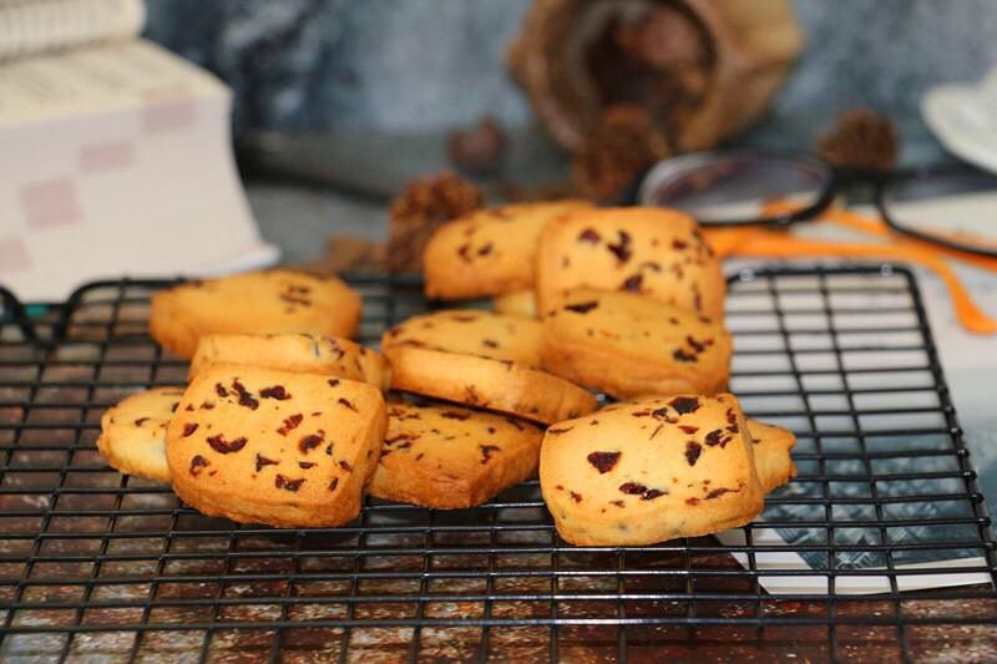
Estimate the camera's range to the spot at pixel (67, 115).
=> Maybe 22.5 inches.
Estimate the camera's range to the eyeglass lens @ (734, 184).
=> Maybe 24.7 inches.
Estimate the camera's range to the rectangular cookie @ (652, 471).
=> Maybe 16.7 inches.
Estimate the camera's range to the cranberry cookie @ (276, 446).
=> Maybe 17.0 inches.
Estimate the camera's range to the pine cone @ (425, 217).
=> Maybe 23.8 inches.
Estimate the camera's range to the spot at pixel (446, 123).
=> Maybe 28.5 inches.
